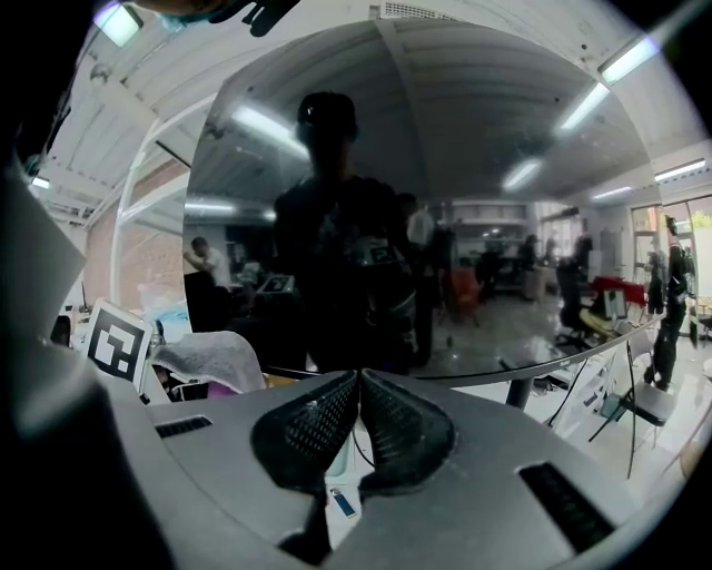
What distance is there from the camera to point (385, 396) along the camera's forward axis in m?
0.084

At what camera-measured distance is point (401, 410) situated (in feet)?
0.234

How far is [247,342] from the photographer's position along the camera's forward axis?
20.3 cm

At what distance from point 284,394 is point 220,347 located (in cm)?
17.0

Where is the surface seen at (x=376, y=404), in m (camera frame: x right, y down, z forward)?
(0.010, 0.072, 0.091)

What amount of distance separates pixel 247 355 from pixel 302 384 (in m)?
0.161

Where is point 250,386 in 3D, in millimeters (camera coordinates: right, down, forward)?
(-130, 119, 161)

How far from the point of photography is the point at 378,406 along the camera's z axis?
0.088 metres

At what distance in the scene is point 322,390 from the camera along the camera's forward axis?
0.255 ft

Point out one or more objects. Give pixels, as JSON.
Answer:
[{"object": "screen", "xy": [445, 222]}]

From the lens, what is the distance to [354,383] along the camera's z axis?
0.100m

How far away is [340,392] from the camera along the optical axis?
0.289 ft

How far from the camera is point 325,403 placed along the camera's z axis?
0.245 feet
